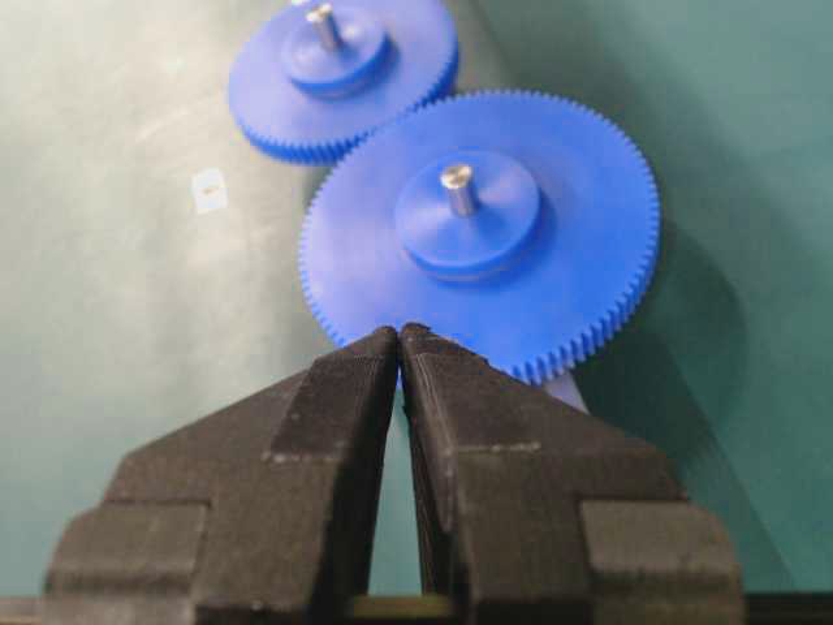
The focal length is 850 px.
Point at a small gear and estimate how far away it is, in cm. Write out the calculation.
Pixel: (328, 72)
Opposite edges: (229, 82), (453, 82)
Size in the image = 453 - 229 = 224 px
True size ≈ 11.7 cm
Depth = focal length × true size / size in the image = 850 × 11.7 / 224 = 44.4 cm
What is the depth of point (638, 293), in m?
0.319
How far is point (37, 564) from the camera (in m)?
0.377
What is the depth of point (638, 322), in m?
0.364
